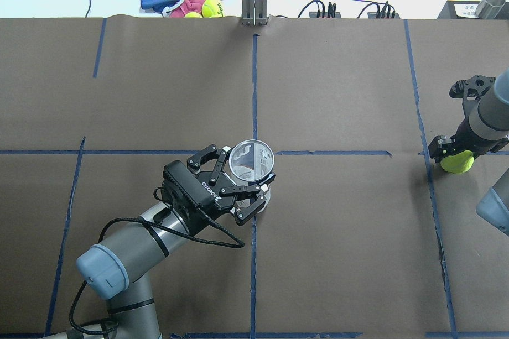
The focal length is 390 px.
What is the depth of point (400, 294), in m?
0.788
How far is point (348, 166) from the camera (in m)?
0.891
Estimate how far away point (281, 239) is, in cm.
82.2
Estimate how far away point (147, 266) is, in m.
0.562
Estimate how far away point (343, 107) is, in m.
0.941
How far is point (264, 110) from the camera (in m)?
0.940
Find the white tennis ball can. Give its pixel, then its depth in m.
(251, 160), 0.747 m
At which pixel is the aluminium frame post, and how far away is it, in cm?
(253, 11), 99.0 cm
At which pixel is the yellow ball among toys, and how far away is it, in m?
(211, 9), 1.113 m
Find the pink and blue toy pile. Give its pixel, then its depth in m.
(169, 9), 1.163 m
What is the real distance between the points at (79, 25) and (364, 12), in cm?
80.4
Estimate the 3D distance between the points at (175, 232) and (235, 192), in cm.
11.9
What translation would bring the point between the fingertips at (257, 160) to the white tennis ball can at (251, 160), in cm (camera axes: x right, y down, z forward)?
-1.3, -0.7, 6.9
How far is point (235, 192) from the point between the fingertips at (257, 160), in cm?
8.4
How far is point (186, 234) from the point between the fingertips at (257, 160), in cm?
18.6
